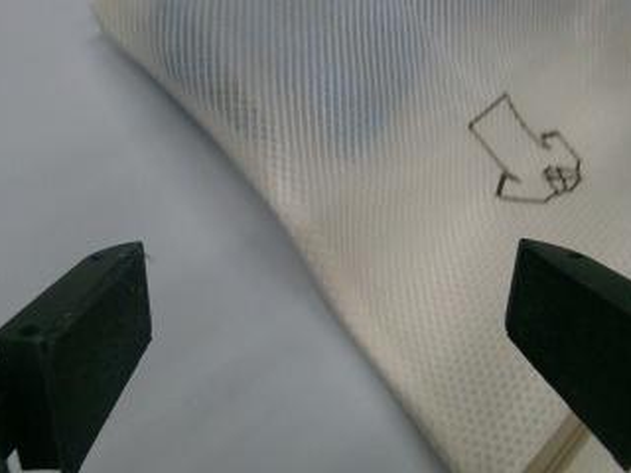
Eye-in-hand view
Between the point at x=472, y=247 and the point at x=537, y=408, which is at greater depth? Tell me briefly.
I think the point at x=472, y=247.

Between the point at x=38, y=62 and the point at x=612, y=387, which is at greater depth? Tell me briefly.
I think the point at x=38, y=62.

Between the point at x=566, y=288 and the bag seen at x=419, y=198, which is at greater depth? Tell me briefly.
I think the bag seen at x=419, y=198.

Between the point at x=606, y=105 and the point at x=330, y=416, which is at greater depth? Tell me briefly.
I think the point at x=606, y=105.

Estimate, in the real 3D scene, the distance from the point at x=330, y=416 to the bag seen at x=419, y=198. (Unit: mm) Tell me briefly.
About 105 millimeters apart.

